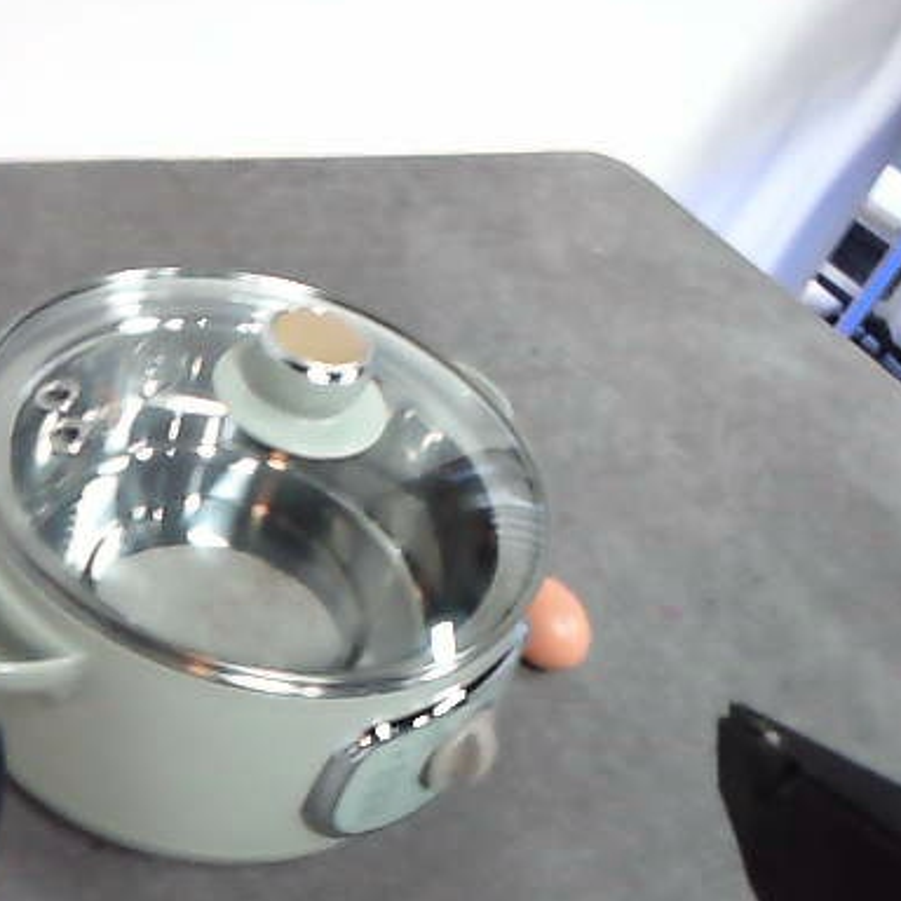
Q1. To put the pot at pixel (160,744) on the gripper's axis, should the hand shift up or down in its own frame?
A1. down

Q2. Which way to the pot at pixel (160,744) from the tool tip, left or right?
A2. left

